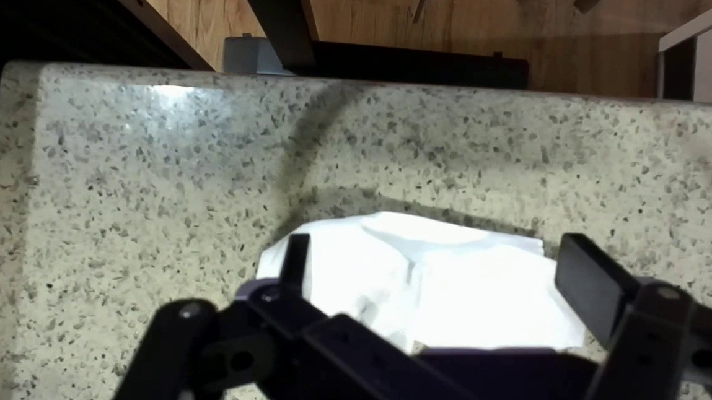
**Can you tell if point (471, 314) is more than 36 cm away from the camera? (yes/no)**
No

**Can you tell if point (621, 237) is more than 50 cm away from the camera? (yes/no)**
No

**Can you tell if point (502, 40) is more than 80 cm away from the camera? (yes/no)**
Yes

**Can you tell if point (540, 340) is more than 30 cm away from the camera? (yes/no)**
No

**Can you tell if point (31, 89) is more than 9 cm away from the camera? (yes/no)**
Yes

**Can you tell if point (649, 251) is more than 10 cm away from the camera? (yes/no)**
Yes

